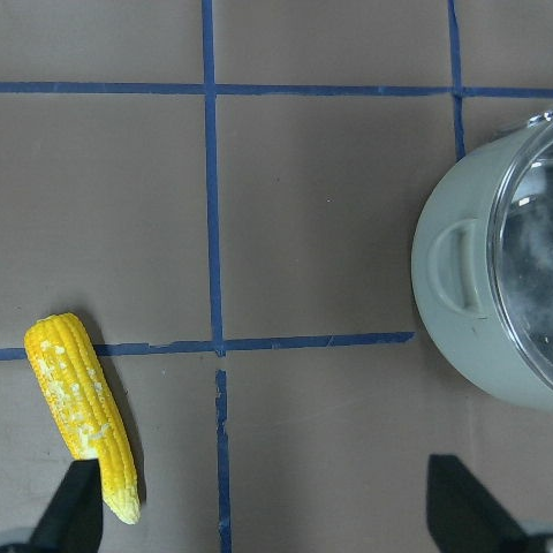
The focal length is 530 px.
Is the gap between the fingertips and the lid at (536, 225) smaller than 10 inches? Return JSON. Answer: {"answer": false}
